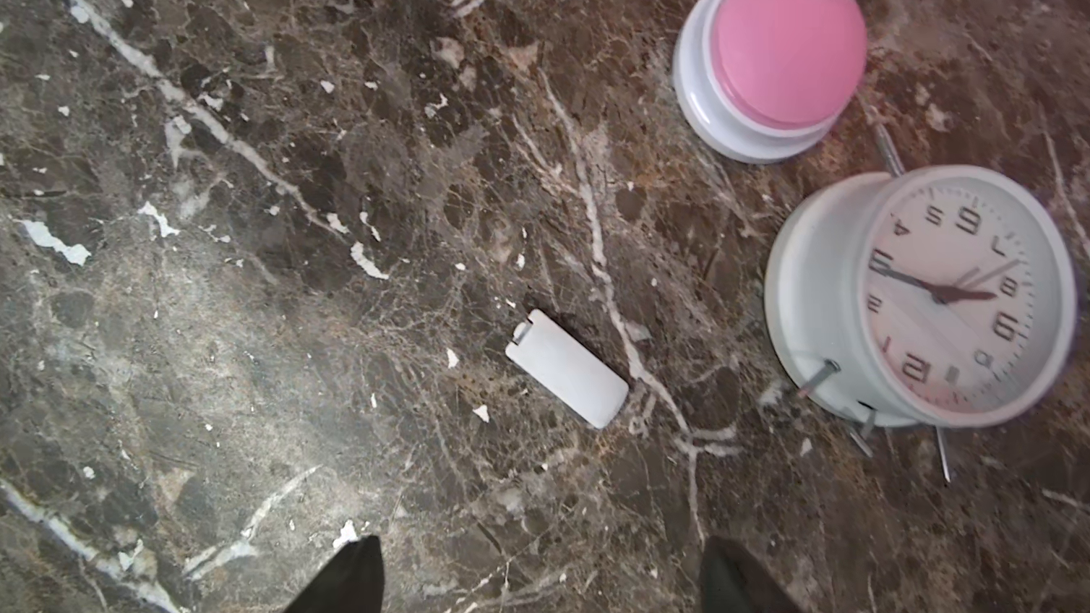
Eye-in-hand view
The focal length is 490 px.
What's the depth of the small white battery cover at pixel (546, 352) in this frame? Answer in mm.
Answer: It's about 226 millimetres away.
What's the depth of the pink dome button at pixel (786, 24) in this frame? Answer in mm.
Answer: It's about 215 millimetres away.
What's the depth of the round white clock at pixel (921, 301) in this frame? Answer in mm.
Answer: It's about 207 millimetres away.
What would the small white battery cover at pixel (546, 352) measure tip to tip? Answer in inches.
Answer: It comes to about 2.4 inches.
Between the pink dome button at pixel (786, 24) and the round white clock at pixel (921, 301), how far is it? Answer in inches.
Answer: Close to 5.0 inches.
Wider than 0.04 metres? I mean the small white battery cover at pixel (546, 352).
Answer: No.
